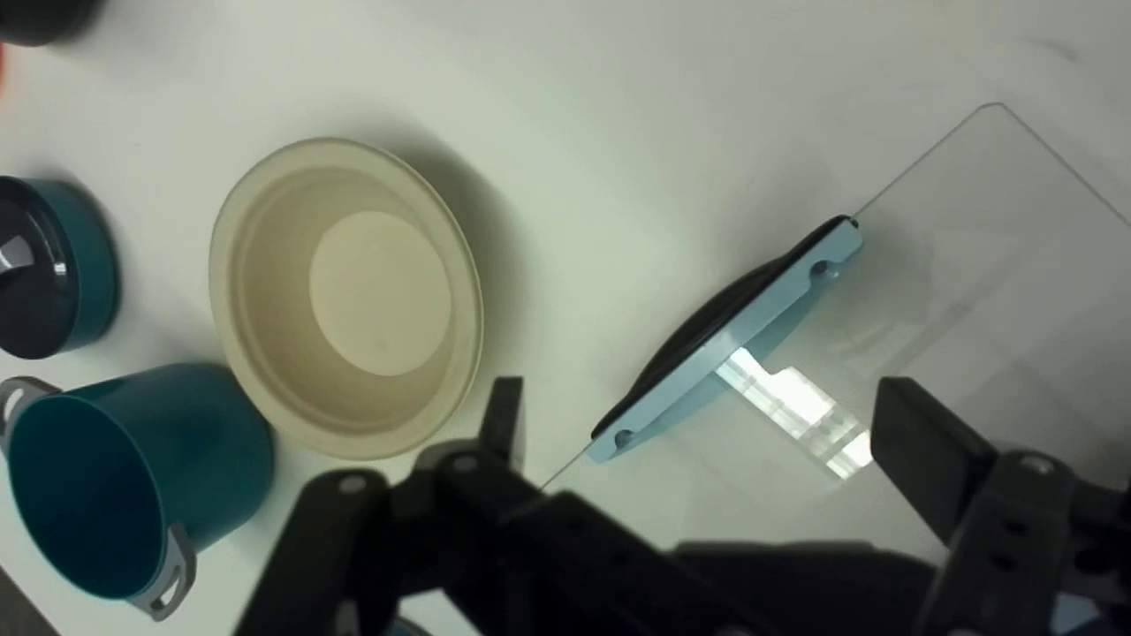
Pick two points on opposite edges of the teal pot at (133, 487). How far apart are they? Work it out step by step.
True span: about 10.6 cm
Edges: (74, 389), (206, 547)
Apparent span = sqrt((206 - 74)^2 + (547 - 389)^2) = 206 px
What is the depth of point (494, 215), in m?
0.318
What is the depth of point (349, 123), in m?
0.336
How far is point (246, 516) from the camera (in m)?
0.394
